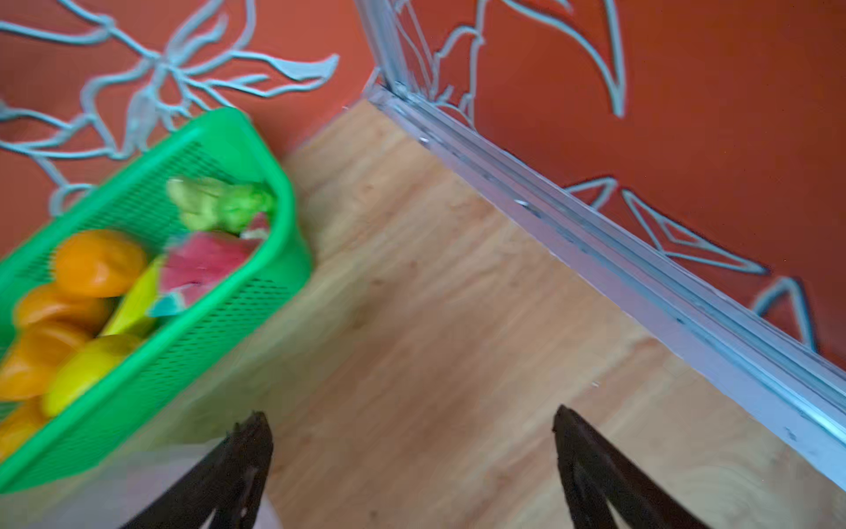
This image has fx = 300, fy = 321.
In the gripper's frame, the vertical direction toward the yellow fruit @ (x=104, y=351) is down.
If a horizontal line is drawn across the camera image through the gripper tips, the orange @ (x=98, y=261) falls above it.
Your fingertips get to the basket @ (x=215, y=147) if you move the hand 254 mm to the left, 31 mm up and 347 mm forward.
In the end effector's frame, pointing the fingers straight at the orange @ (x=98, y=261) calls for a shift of 350 mm to the left and 68 mm down.
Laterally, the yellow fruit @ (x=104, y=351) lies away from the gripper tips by 276 mm to the left.
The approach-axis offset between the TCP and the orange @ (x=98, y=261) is 236 mm.
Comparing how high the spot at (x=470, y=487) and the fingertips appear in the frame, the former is lower.
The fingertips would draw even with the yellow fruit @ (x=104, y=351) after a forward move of 143 mm.
